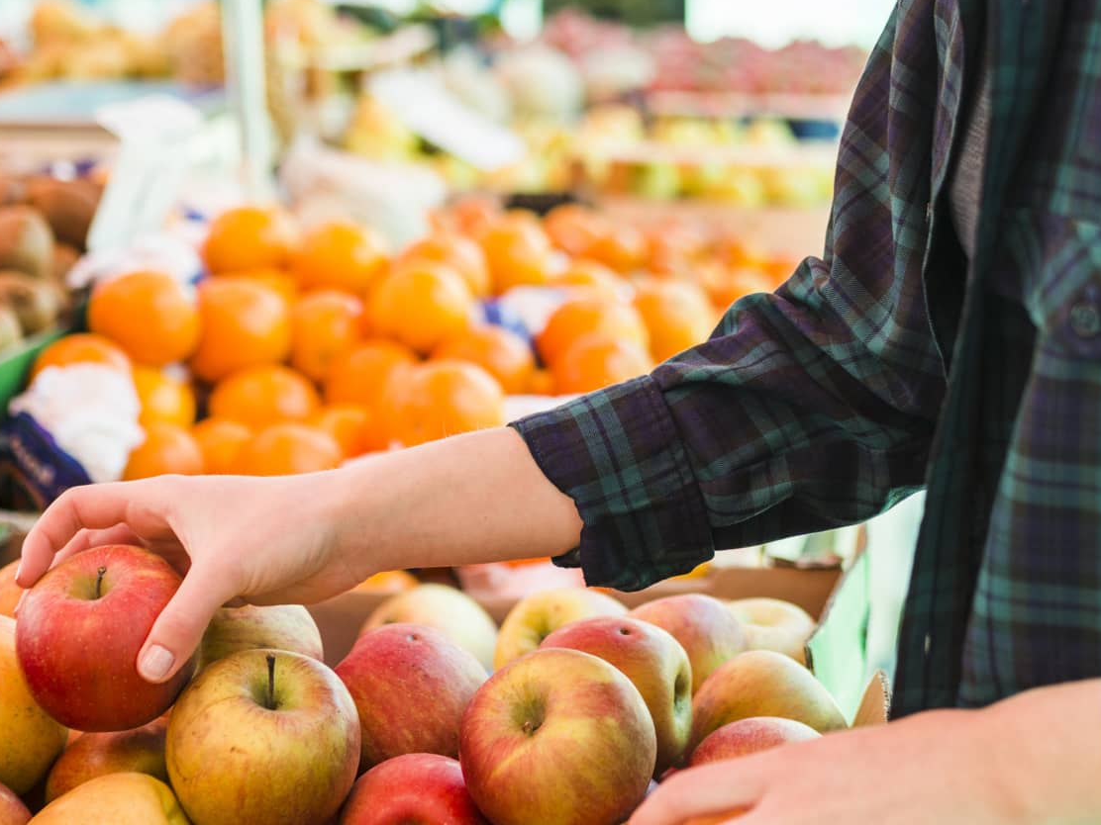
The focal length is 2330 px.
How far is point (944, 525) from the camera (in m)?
0.848
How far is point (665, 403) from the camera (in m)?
0.944
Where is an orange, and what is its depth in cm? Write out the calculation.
Pixel: (440, 402)
Endpoints: (376, 415), (501, 390)
Apparent size = √((501 - 376)² + (415 - 390)²) = 127 px
Physical size ≈ 7.8 cm
Distance from the camera = focal length × physical size / apparent size = 2330 × 7.8 / 127 = 143.1 cm
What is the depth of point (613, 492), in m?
0.938
